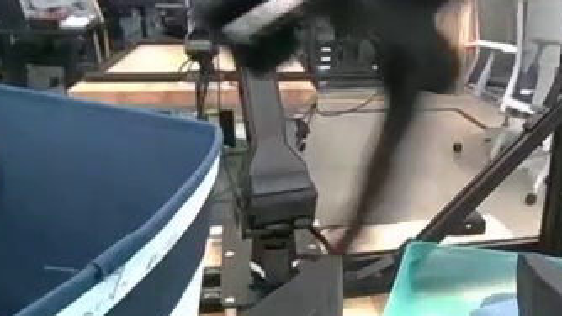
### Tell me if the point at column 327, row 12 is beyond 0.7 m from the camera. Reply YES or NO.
NO.

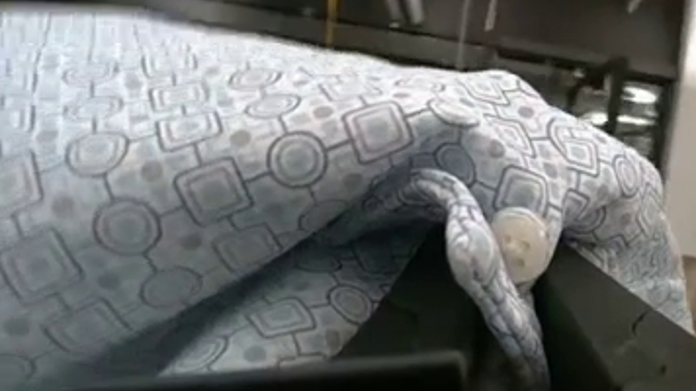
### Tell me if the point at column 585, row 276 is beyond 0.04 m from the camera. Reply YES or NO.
YES.

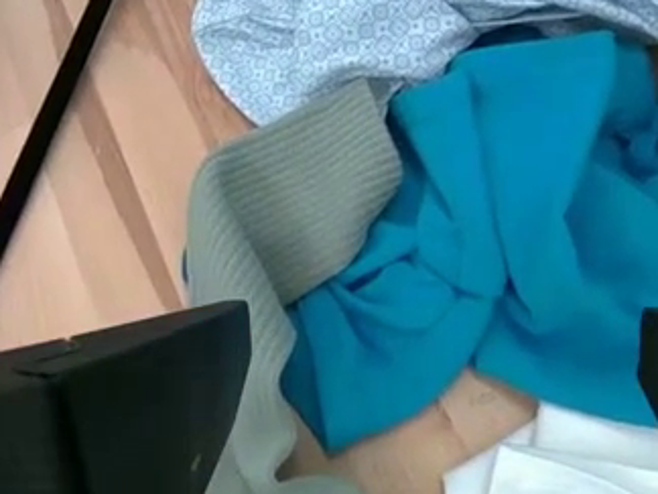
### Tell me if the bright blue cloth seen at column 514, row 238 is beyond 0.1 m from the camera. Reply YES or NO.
YES.

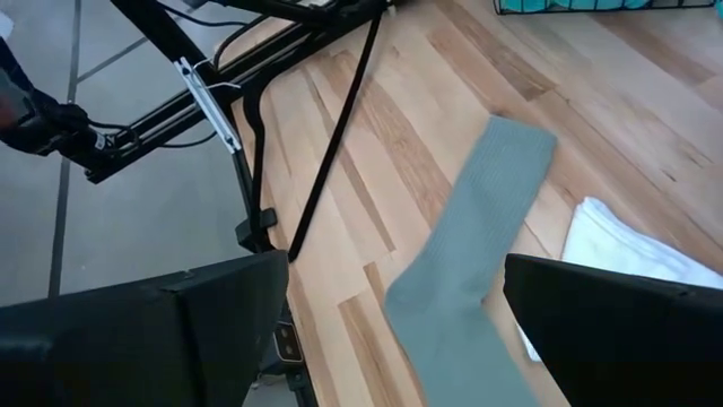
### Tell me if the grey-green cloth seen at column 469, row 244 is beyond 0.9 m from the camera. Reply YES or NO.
NO.

